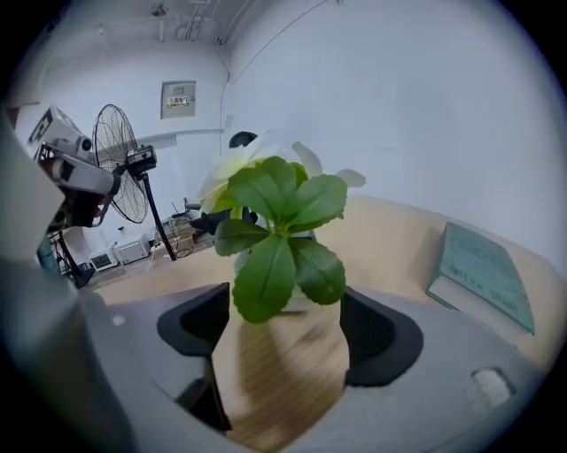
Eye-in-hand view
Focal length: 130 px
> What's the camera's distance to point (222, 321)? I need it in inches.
roughly 2.8 in
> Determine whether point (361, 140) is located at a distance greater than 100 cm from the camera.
no
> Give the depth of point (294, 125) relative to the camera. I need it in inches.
roughly 30.4 in
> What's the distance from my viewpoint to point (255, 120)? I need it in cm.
roughly 106.0 cm
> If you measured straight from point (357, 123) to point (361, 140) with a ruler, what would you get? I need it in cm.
roughly 8.7 cm
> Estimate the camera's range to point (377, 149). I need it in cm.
roughly 47.5 cm
